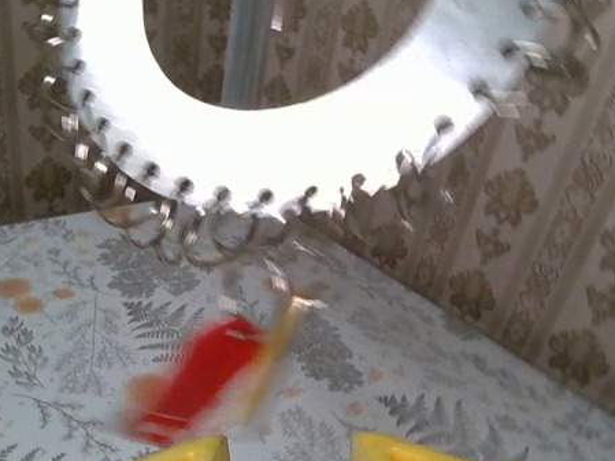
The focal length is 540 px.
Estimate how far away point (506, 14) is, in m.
0.120
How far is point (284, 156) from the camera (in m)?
0.131
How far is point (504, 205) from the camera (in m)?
0.634
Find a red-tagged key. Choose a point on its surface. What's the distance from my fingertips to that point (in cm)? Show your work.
Where the fingertips would meet: at (291, 458), depth ≈ 9.3 cm
Red-tagged key: at (223, 348), depth ≈ 14.2 cm
Forward = object depth - fingertip depth = 14.2 - 9.3 = 4.9 cm
Right of the fingertips ≈ -1.7 cm
Down from the fingertips ≈ -1.1 cm
Distance = sqrt(forward^2 + right^2 + down^2) = sqrt(4.9^2 + (-1.7)^2 + (-1.1)^2) = 5.3 cm
